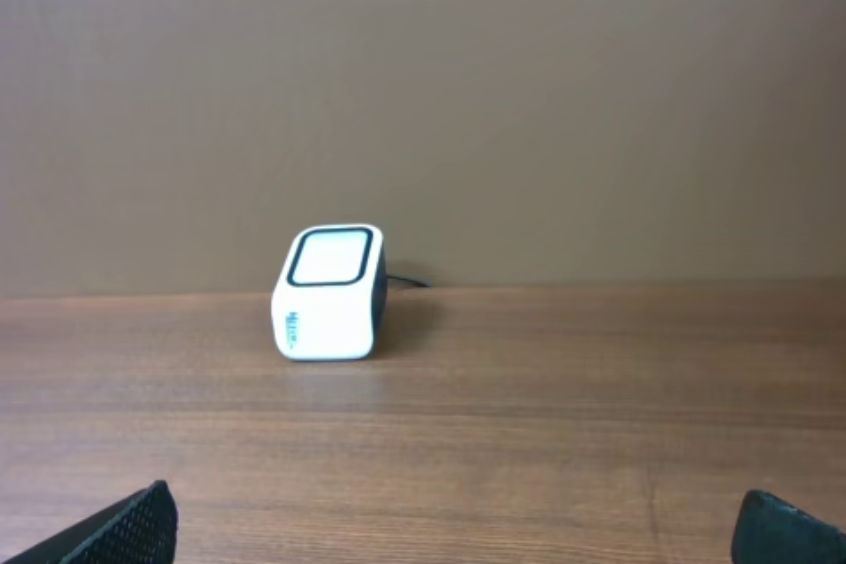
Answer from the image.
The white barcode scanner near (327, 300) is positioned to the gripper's left.
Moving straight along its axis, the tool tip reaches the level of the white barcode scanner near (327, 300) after 37.9 centimeters.
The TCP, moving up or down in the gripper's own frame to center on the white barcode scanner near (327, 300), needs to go 13.1 centimeters down.
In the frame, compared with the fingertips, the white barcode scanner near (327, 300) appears higher.
